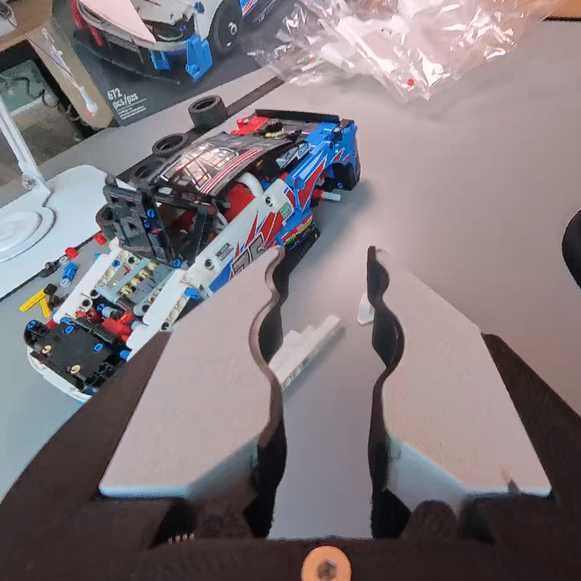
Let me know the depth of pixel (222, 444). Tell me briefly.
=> 0.071 m from the camera.
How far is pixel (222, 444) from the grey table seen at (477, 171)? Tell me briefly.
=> Around 0.318 m, point to point.
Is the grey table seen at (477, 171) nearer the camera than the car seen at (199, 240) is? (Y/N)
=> N
